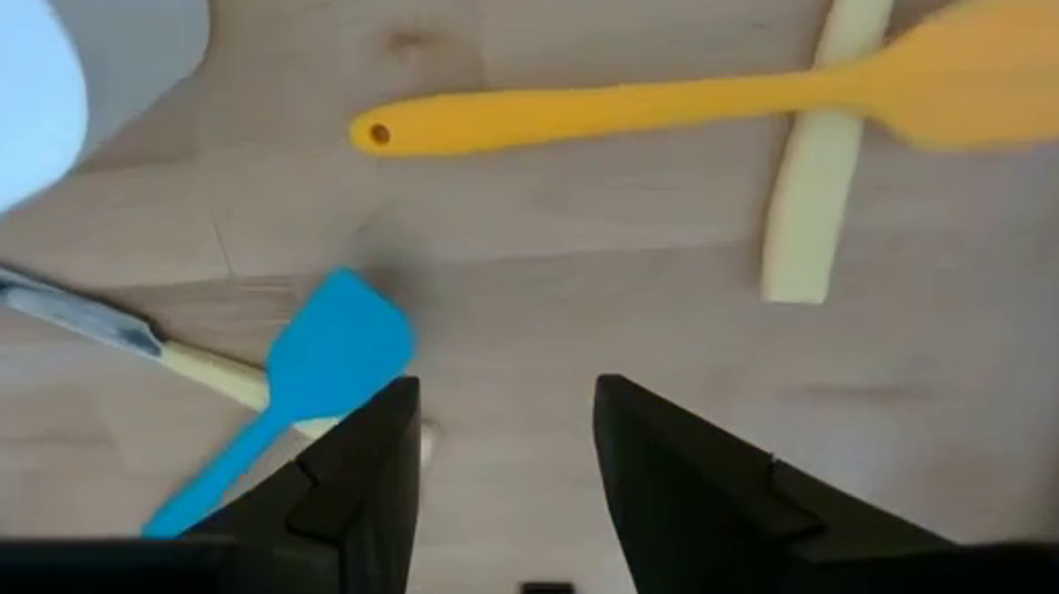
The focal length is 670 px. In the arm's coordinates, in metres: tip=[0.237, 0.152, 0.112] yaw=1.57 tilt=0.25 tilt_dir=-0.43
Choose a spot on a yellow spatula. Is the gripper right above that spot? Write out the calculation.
Yellow spatula: pixel (684, 104)
Spot straight below the gripper: (515, 147)
Gap right in the image: about 0.045 m
Gap up in the image: about 0.018 m
Image right, in the arm's axes = (cos(yaw), sin(yaw)) = (cos(1.57), sin(1.57)) = (0.001, 1.000)
Image up, in the arm's axes = (-sin(yaw), cos(yaw)) = (-1.000, 0.001)
Move = gap right * image right + gap up * image up = 0.045 * (0.001, 1.000) + 0.018 * (-1.000, 0.001) = (-0.018, 0.045) m
New position = tip + move = (0.237, 0.152) + (-0.018, 0.045) = (0.219, 0.197) m
Length of the move = sqrt((-0.018)^2 + 0.045^2) = 0.048 m
Lined up (within 0.02 m)? 0.048 >= 0.02, so no
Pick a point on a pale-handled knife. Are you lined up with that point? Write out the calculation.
Pale-handled knife: pixel (48, 302)
Spot straight below the gripper: (515, 147)
Gap right in the image: about -0.169 m
Gap up in the image: about -0.065 m
Image right, in the arm's axes = (cos(yaw), sin(yaw)) = (cos(1.57), sin(1.57)) = (0.001, 1.000)
Image up, in the arm's axes = (-sin(yaw), cos(yaw)) = (-1.000, 0.001)
Move = gap right * image right + gap up * image up = -0.169 * (0.001, 1.000) + (-0.065) * (-1.000, 0.001) = (0.065, -0.169) m
New position = tip + move = (0.237, 0.152) + (0.065, -0.169) = (0.302, -0.017) m
Length of the move = sqrt(0.065^2 + (-0.169)^2) = 0.181 m
Lined up (within 0.02 m)? 0.181 >= 0.02, so no
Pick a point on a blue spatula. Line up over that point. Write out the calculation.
Blue spatula: pixel (318, 361)
Spot straight below the gripper: (515, 147)
Gap right in the image: about -0.061 m
Gap up in the image: about -0.069 m
Image right, in the arm's axes = (cos(yaw), sin(yaw)) = (cos(1.57), sin(1.57)) = (0.001, 1.000)
Image up, in the arm's axes = (-sin(yaw), cos(yaw)) = (-1.000, 0.001)
Move = gap right * image right + gap up * image up = -0.061 * (0.001, 1.000) + (-0.069) * (-1.000, 0.001) = (0.069, -0.061) m
New position = tip + move = (0.237, 0.152) + (0.069, -0.061) = (0.306, 0.091) m
Length of the move = sqrt(0.069^2 + (-0.061)^2) = 0.092 m
Already lined up (within 0.02 m)? 0.092 >= 0.02, so no
